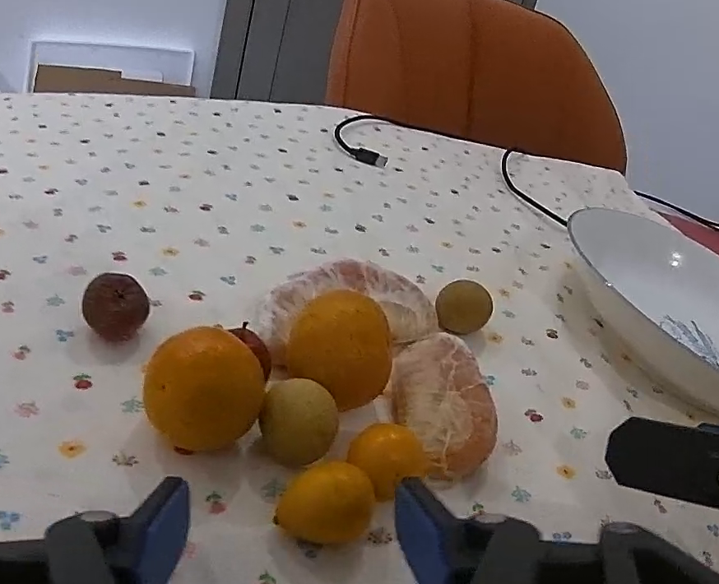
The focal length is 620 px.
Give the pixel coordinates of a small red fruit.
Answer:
(255, 345)

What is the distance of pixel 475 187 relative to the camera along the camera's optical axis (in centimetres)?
46.9

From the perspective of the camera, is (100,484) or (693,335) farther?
(693,335)

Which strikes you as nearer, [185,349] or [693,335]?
[185,349]

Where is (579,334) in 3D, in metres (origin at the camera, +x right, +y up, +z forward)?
(0.117, -0.021, 0.310)

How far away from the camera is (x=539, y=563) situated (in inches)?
3.40

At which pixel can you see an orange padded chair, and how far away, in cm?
[466, 59], 70.7 cm

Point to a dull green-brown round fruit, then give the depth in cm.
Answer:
(299, 420), 18.3 cm

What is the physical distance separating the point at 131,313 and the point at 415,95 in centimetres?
51.1

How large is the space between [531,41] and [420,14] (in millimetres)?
185

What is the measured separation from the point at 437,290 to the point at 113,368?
16.6 cm

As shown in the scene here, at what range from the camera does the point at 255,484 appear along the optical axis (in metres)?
0.179

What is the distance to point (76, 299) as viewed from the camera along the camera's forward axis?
0.232 m

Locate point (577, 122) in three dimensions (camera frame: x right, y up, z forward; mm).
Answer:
(293, 229, 762)

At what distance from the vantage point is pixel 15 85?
1.425 m

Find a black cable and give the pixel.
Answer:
(365, 155)

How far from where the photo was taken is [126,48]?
1.455m

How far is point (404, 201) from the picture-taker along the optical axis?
0.402 meters

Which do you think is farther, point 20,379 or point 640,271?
point 640,271

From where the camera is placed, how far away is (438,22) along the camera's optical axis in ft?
2.168

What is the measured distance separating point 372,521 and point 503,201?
0.329 meters
